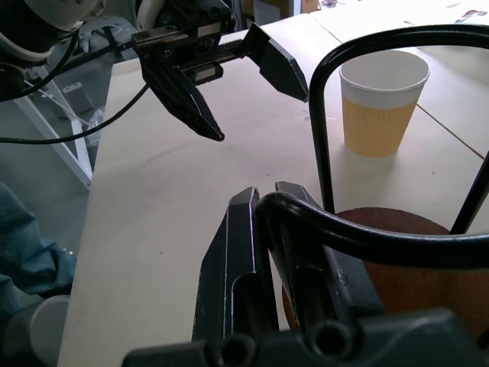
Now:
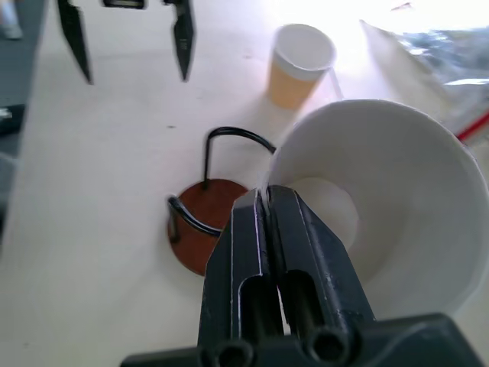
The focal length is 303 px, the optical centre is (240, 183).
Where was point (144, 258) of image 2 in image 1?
out of view
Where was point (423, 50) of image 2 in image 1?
out of view
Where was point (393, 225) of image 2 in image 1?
out of view
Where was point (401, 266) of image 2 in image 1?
out of view
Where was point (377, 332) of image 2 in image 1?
on the gripper
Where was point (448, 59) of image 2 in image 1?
out of view
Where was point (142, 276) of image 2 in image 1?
out of view
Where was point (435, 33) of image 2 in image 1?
out of view
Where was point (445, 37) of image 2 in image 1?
out of view
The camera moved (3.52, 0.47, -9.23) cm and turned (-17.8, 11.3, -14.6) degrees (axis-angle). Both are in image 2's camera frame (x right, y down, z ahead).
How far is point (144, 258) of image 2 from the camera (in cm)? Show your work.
In image 1: out of view, so can't triangulate
Depth by eye ≈ 28.1 cm
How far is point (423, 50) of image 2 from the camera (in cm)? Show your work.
In image 1: out of view, so can't triangulate
Depth by eye ≈ 45.4 cm
